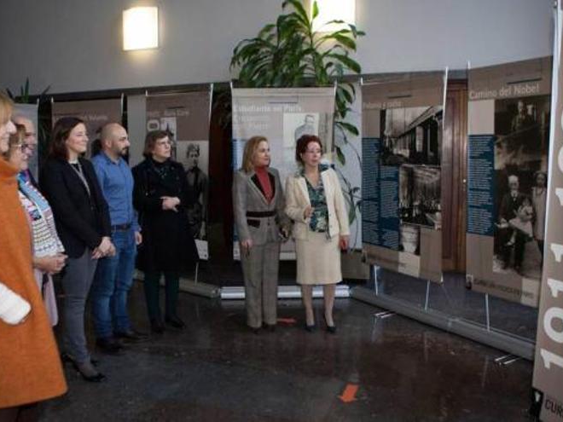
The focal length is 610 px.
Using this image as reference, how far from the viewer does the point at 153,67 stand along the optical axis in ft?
23.8

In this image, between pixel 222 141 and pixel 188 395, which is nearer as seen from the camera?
pixel 188 395

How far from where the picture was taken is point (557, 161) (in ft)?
8.86

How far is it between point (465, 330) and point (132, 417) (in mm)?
2545

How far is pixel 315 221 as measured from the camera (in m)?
4.62

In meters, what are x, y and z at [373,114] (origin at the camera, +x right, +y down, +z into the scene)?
(0.77, -0.81, 5.16)

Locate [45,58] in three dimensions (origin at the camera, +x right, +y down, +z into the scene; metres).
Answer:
(-3.12, -2.02, 8.10)

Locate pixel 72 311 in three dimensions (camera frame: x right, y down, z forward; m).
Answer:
(-1.23, 0.59, 3.59)

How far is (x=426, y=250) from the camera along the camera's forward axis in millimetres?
4770

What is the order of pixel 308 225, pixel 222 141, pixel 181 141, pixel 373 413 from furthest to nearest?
1. pixel 222 141
2. pixel 181 141
3. pixel 308 225
4. pixel 373 413

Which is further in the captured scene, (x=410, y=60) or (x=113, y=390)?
(x=410, y=60)

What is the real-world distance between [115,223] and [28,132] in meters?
0.87

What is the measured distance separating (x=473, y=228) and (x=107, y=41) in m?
5.30

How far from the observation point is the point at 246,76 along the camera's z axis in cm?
587

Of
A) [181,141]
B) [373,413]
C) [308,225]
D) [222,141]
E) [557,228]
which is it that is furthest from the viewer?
[222,141]

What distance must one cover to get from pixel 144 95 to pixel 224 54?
102cm

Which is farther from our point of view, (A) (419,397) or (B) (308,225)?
(B) (308,225)

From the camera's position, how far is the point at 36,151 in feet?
21.6

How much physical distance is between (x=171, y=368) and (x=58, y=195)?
1350mm

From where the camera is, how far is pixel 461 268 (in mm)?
6664

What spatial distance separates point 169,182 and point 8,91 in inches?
173

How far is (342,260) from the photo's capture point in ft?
20.4

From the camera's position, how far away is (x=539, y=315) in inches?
111
